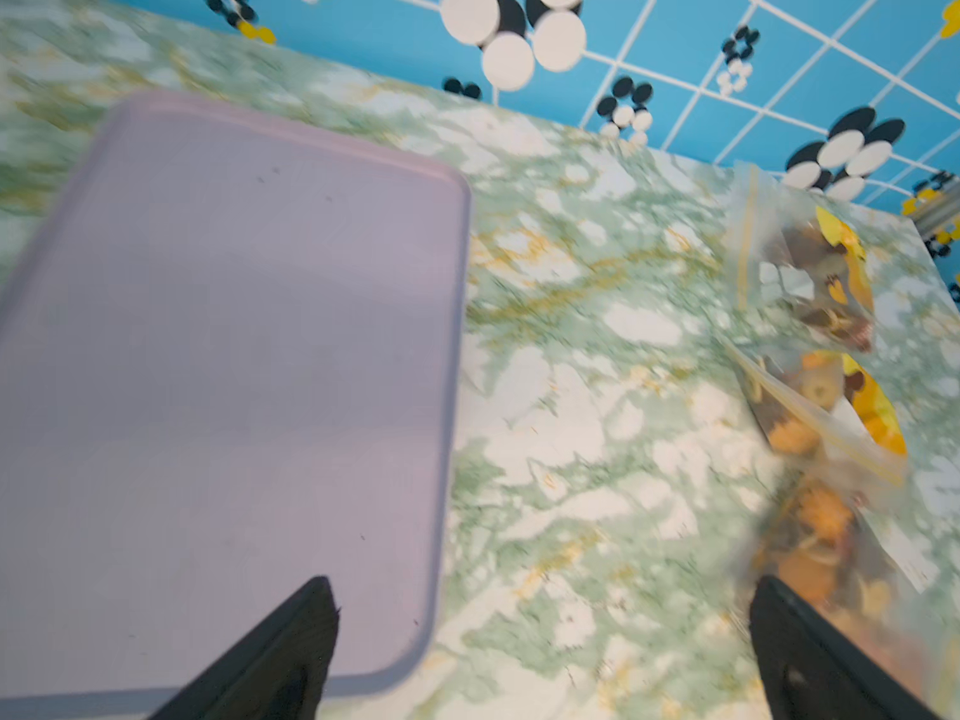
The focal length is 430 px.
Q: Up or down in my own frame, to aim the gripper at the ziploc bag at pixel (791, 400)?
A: Down.
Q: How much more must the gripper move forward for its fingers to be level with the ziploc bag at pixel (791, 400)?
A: 245 mm.
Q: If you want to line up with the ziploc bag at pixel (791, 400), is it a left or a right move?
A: Right.
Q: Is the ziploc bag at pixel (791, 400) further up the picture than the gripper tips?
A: Yes.
